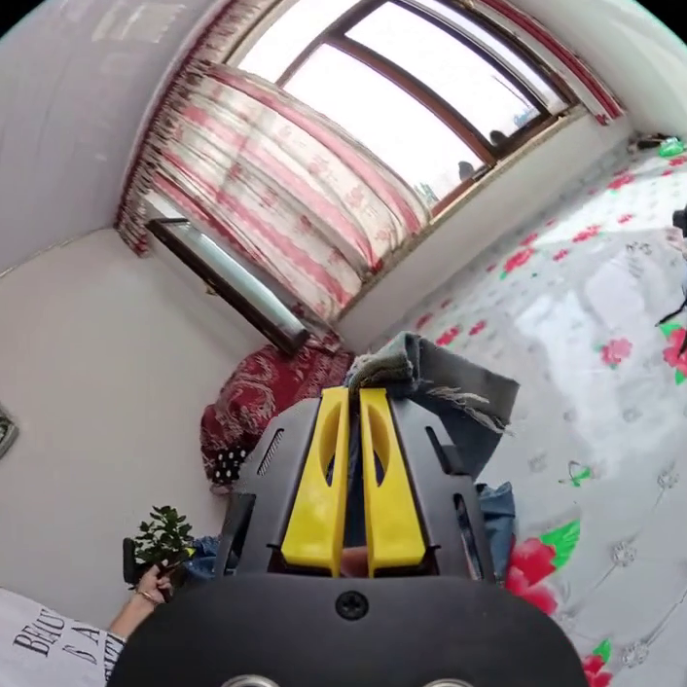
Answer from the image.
**Is pixel [528, 217] or pixel [133, 339] the nearer one?**
Pixel [528, 217].

**Give me the range from the camera to pixel [319, 243].**
Approx. 2.52 metres.

**depth of pixel [119, 412]**
Approx. 1.86 metres.

**So how far away from us is pixel [284, 259] in this picture?**
Approx. 2.63 metres.

**Ranking pixel [113, 300] and pixel [117, 398] by distance from the camera, which comes out farther?**
Pixel [113, 300].

**Distance of pixel [119, 412] relative to pixel [528, 217]?**
Approx. 3.87 metres.

